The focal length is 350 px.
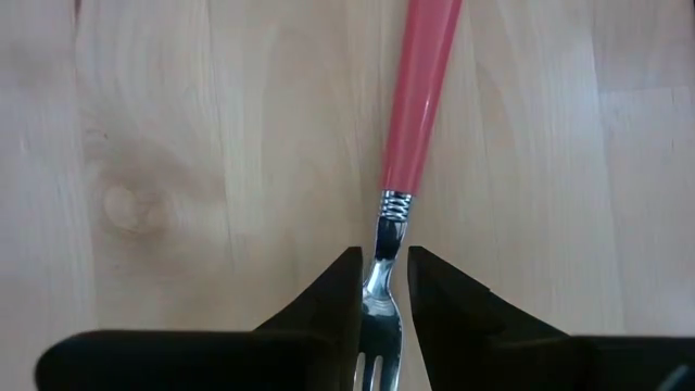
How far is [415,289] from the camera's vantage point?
0.094 m

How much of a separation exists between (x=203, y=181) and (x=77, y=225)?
4.5 cm

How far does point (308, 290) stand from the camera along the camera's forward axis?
0.075m

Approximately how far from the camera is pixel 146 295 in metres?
0.121

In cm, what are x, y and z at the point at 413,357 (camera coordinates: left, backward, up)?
(-2.2, -12.5, -5.7)

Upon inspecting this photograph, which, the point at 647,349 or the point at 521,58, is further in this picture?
the point at 521,58

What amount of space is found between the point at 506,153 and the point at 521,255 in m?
0.040

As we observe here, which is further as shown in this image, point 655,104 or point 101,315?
point 655,104

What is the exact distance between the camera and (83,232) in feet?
0.393

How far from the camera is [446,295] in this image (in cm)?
7.3

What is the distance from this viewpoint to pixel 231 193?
0.125m

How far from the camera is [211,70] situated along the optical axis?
0.124m

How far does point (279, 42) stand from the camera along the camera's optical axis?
0.127m

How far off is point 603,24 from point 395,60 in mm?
86

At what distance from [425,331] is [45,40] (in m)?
0.154

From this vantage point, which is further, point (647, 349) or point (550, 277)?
point (550, 277)

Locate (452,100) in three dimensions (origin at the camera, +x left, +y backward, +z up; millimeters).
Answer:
(-38, -132, 37)

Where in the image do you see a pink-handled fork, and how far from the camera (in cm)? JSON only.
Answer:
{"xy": [407, 141], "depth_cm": 11.7}
